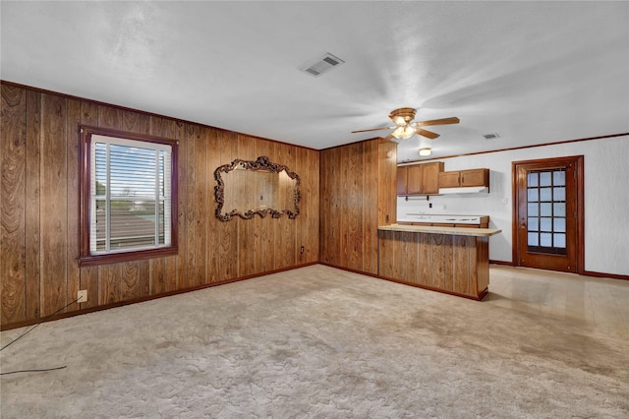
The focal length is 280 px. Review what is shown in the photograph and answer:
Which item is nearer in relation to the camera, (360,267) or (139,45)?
(139,45)

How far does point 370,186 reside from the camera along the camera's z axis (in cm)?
498

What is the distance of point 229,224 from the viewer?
4488mm

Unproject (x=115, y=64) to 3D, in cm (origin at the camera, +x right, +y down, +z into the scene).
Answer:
(-172, -125, 242)

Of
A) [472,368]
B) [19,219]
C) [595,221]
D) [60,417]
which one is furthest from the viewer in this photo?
[595,221]

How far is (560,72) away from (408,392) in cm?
297

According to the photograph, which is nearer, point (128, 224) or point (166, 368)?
point (166, 368)

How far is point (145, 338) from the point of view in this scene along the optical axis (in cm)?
260

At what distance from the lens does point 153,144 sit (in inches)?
146

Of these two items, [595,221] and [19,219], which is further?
[595,221]

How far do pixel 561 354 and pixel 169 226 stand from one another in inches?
174

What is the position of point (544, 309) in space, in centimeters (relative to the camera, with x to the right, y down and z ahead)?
(274, 119, 334)

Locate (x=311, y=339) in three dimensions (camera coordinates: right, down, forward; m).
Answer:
(-0.03, 1.20, 2.58)

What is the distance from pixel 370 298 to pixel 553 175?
4.46 m

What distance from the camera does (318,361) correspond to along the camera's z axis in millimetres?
2225

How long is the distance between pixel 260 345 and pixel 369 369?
95cm

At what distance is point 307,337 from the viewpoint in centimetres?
262

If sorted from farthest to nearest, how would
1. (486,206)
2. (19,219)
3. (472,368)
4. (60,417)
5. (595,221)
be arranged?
1. (486,206)
2. (595,221)
3. (19,219)
4. (472,368)
5. (60,417)

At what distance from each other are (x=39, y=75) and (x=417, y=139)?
16.4ft

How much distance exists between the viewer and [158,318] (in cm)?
306

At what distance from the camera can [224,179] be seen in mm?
4449

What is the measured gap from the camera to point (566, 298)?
3723mm

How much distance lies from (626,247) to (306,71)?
5910 millimetres
